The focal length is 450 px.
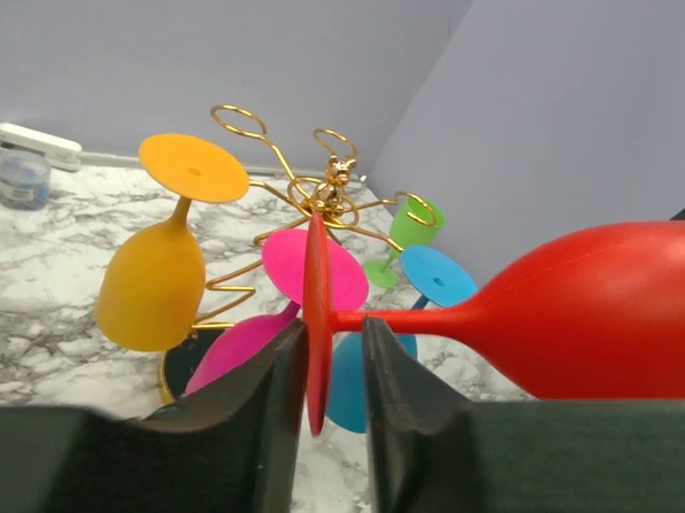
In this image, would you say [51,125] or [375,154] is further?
[375,154]

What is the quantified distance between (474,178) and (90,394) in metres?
0.807

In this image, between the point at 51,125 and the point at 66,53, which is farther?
the point at 51,125

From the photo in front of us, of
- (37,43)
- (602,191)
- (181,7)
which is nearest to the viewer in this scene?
(37,43)

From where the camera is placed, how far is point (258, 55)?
2.582 ft

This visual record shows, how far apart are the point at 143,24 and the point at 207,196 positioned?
0.501m

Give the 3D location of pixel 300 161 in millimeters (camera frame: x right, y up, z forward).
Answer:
(-95, 216, 1033)

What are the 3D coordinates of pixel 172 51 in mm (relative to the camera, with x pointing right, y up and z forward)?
(-261, 317, 706)

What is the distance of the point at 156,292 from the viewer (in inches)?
13.67

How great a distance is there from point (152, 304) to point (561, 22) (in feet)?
2.814

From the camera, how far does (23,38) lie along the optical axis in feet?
1.959

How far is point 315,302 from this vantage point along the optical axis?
0.151 metres

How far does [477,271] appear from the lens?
980 mm

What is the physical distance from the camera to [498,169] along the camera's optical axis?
92.9cm

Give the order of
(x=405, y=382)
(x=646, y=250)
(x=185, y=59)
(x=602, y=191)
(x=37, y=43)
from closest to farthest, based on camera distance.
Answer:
(x=405, y=382) < (x=646, y=250) < (x=37, y=43) < (x=185, y=59) < (x=602, y=191)

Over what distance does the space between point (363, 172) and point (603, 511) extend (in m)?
1.183

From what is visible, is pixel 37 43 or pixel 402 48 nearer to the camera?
pixel 37 43

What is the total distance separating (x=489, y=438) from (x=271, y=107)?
91.6 centimetres

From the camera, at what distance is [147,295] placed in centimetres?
34.7

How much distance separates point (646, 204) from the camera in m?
0.736

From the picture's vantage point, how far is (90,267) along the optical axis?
584mm

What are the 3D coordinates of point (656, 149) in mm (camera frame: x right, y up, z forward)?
(515, 175, 720)

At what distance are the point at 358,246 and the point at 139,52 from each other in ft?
1.633
